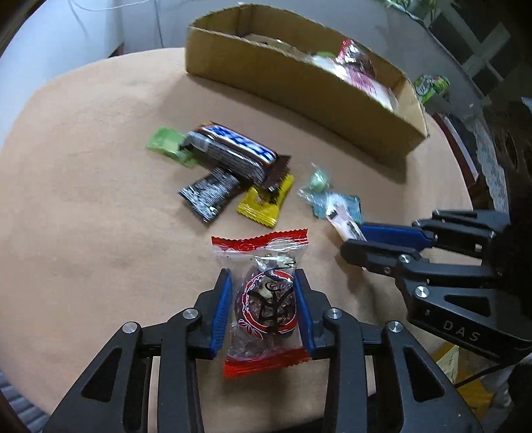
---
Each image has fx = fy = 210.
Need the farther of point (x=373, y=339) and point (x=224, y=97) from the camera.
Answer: point (x=224, y=97)
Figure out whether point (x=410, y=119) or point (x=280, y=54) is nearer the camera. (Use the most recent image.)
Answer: point (x=280, y=54)
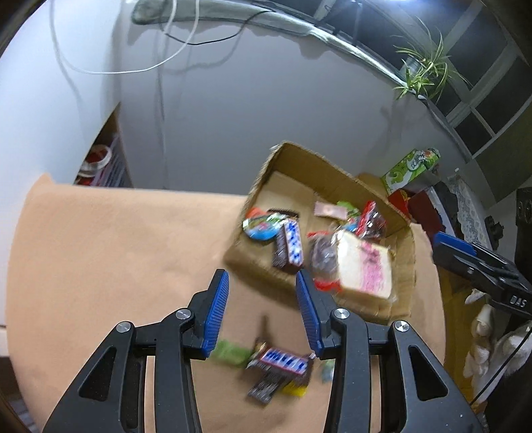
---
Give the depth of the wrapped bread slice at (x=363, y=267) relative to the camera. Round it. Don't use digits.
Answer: nine inches
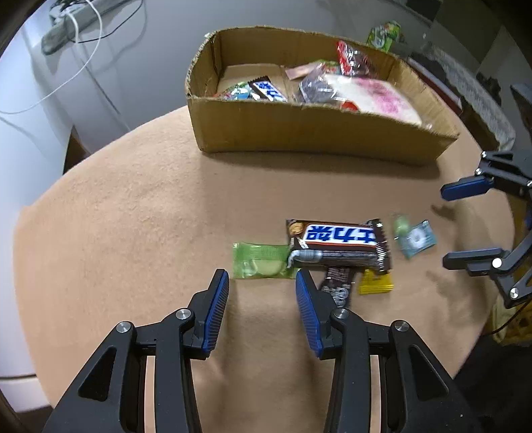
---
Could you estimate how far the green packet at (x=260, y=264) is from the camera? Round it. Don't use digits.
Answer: five inches
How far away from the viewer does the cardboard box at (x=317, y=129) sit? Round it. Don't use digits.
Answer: five inches
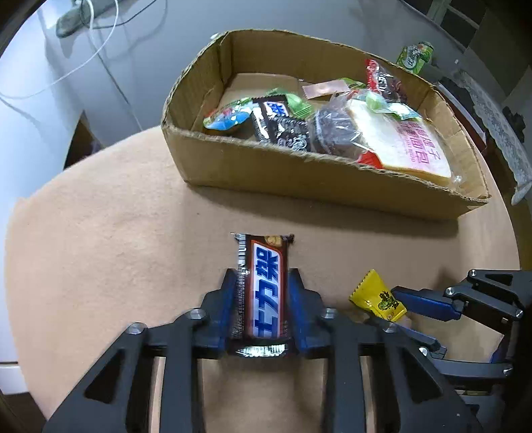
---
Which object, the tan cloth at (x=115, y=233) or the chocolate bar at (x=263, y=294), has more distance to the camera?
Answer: the tan cloth
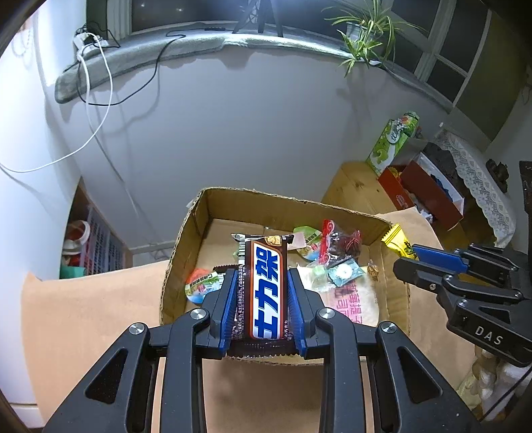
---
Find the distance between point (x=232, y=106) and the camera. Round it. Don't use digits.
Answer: nineteen inches
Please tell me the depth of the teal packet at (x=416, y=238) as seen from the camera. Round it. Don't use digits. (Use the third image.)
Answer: six inches
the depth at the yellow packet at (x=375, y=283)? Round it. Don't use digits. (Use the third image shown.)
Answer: five inches
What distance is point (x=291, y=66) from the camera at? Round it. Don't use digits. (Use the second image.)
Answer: seventeen inches
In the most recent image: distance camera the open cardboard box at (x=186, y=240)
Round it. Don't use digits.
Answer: eight inches
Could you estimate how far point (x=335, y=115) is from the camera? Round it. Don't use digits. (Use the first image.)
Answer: seven inches
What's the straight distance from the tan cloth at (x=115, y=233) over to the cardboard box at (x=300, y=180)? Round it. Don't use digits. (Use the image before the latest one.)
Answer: five inches
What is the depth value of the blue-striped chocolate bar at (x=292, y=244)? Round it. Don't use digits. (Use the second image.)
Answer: nine inches
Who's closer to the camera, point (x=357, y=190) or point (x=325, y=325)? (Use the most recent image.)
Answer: point (x=325, y=325)
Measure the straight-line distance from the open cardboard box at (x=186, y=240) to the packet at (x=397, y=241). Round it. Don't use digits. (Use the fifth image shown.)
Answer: eight inches
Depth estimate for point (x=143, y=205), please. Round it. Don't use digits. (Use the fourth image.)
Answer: five inches
